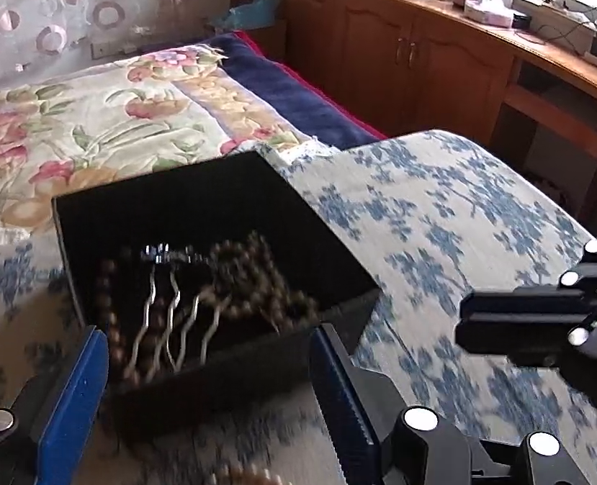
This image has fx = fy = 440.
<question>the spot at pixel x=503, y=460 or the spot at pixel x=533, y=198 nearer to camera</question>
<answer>The spot at pixel x=503, y=460</answer>
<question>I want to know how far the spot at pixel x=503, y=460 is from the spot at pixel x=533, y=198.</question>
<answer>Approximately 37.2 cm</answer>
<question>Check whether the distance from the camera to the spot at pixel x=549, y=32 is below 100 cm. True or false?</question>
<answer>False</answer>
